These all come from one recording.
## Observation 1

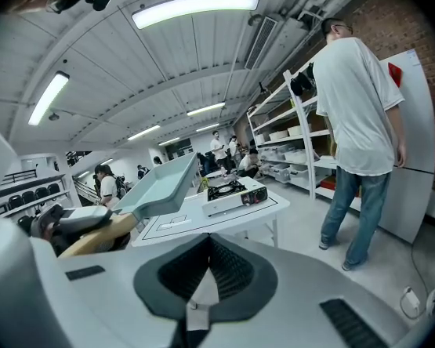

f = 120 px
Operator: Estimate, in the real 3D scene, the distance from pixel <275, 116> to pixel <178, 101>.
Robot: around 281 cm
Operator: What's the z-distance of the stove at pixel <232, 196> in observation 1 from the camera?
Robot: around 57 cm
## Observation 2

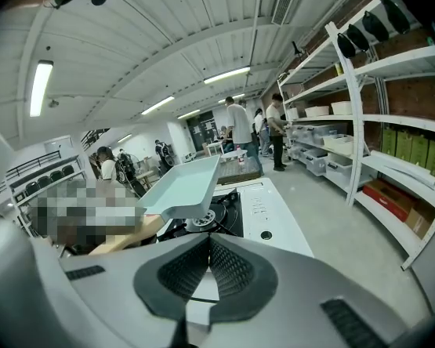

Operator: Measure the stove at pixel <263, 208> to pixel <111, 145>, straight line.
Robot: around 708 cm
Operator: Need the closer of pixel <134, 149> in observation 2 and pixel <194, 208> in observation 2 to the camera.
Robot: pixel <194, 208> in observation 2
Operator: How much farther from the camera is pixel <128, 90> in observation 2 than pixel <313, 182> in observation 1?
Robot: 61 cm
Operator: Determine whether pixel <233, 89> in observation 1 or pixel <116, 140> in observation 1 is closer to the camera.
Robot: pixel <233, 89> in observation 1
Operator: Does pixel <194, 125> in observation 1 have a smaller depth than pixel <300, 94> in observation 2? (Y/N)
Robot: N
